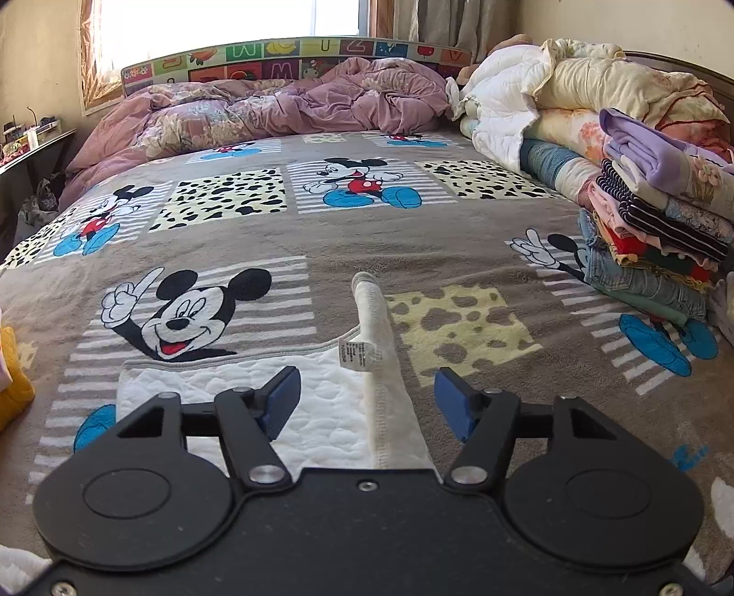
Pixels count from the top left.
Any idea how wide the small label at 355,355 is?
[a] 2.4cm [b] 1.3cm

a

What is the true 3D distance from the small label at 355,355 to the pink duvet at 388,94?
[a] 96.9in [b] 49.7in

b

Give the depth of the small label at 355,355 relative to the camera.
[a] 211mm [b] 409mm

a

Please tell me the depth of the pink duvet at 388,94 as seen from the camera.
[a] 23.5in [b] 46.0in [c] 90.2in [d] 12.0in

b

